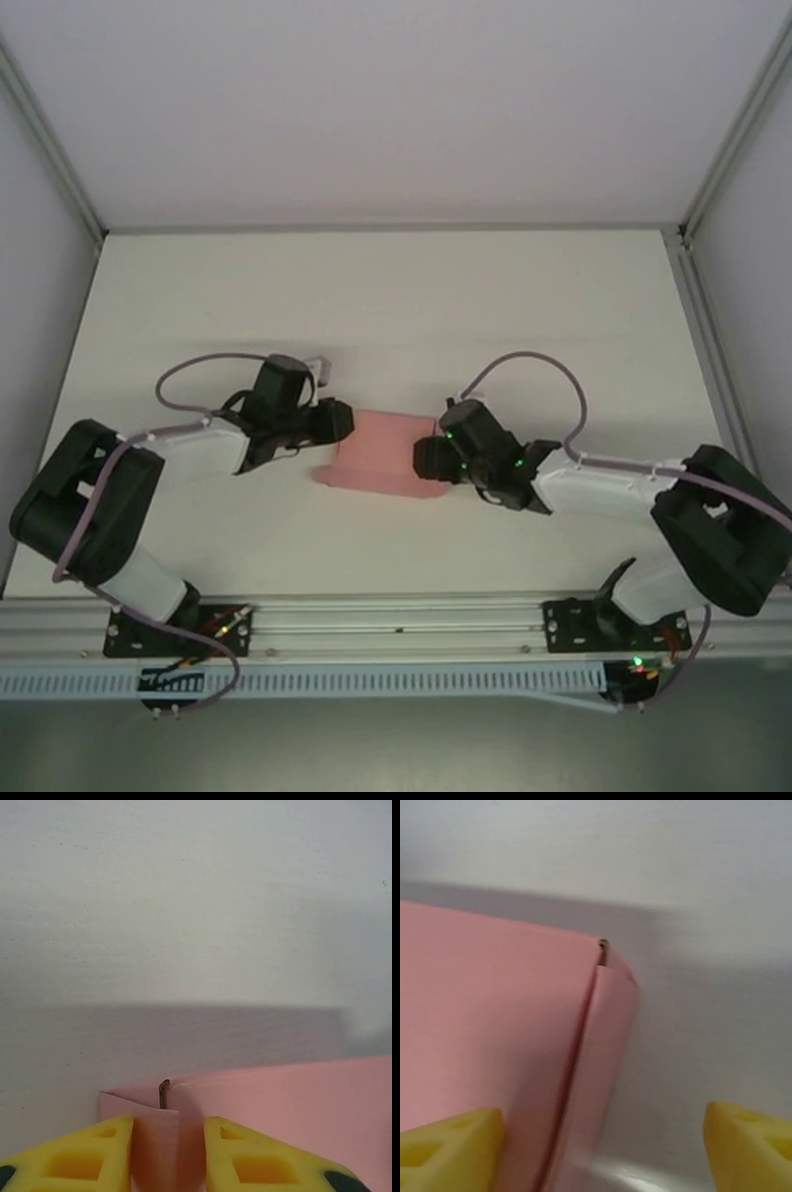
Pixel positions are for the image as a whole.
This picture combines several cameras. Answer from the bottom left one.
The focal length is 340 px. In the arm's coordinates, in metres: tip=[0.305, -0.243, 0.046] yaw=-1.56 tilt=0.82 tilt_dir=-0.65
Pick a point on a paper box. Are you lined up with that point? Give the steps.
Paper box: pixel (299, 1099)
Going straight down, the gripper lands at: (172, 1134)
Error right in the image: about 0.043 m
Error up in the image: about 0.008 m
Image right, in the arm's axes = (cos(yaw), sin(yaw)) = (cos(-1.56), sin(-1.56)) = (0.011, -1.000)
Image up, in the arm's axes = (-sin(yaw), cos(yaw)) = (1.000, 0.011)
Move = error right * image right + error up * image up = 0.043 * (0.011, -1.000) + 0.008 * (1.000, 0.011) = (0.008, -0.043) m
New position = tip + move = (0.305, -0.243) + (0.008, -0.043) = (0.313, -0.286) m
Distance to move = sqrt(0.008^2 + (-0.043)^2) = 0.044 m
Lined up (within 0.02 m)? 0.044 >= 0.02, so no
